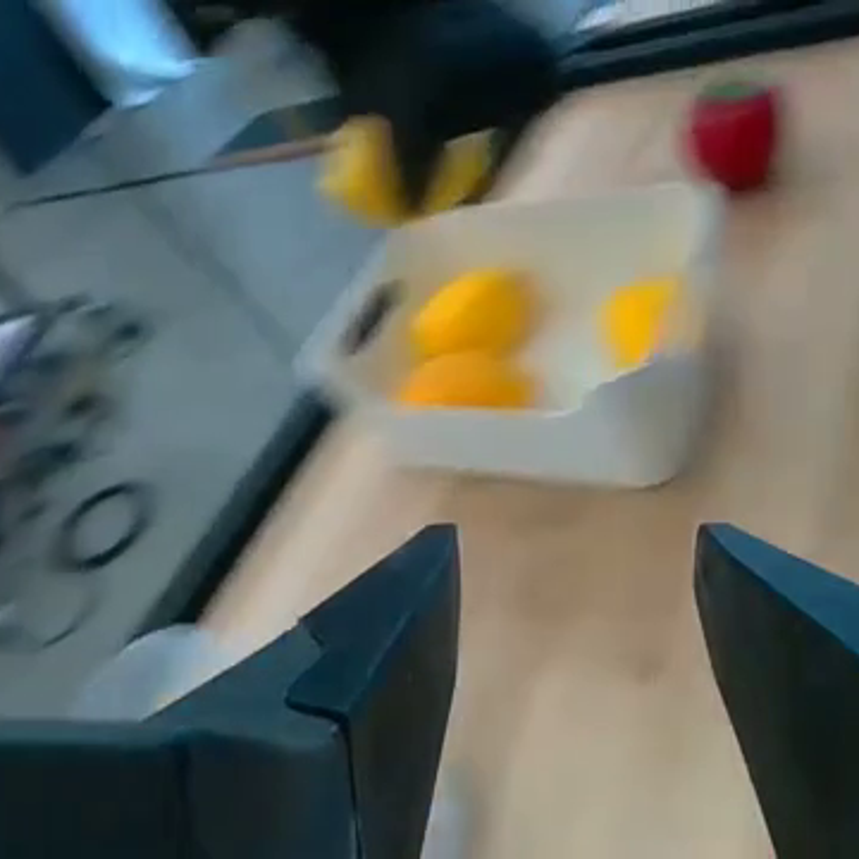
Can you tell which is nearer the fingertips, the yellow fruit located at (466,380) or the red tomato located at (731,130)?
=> The jaws are nearer to one of the yellow fruit located at (466,380) and the red tomato located at (731,130), namely the yellow fruit.
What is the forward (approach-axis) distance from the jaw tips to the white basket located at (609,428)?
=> Along the gripper's pointing direction, the white basket located at (609,428) lies ahead of the fingertips by 21.8 centimetres.
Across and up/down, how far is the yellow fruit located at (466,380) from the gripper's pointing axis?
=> The in-plane displacement from the gripper axis to the yellow fruit located at (466,380) amounts to 3.2 centimetres left and 5.2 centimetres down.
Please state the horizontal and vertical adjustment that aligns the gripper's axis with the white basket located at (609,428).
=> The sideways and vertical offset from the gripper's axis to the white basket located at (609,428) is 3.3 centimetres right and 5.5 centimetres down.
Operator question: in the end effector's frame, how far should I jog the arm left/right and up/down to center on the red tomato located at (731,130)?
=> Aligning the claw with the red tomato located at (731,130) in the gripper's frame takes 12.4 centimetres right and 7.1 centimetres up.
